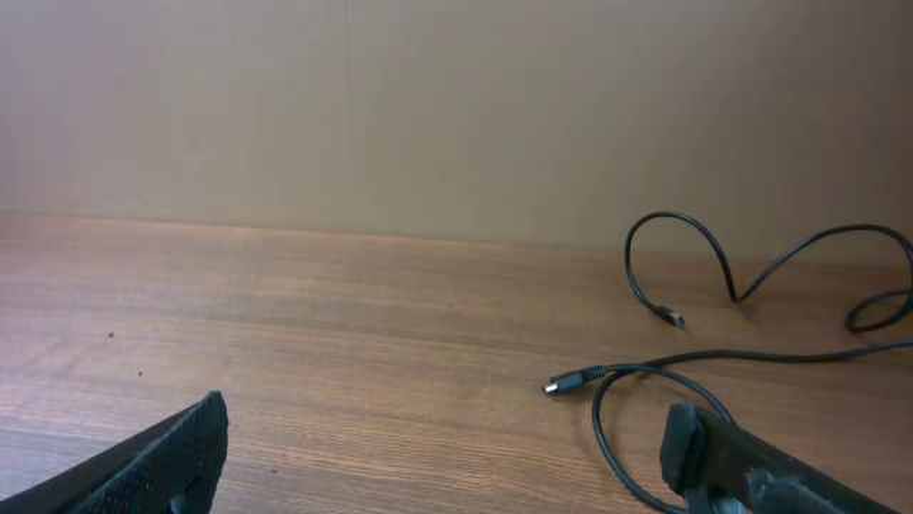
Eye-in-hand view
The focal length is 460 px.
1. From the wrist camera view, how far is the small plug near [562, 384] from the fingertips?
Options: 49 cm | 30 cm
30 cm
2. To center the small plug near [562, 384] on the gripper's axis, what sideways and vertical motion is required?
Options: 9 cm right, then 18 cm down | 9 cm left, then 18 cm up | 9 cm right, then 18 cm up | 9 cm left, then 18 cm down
9 cm right, then 18 cm down
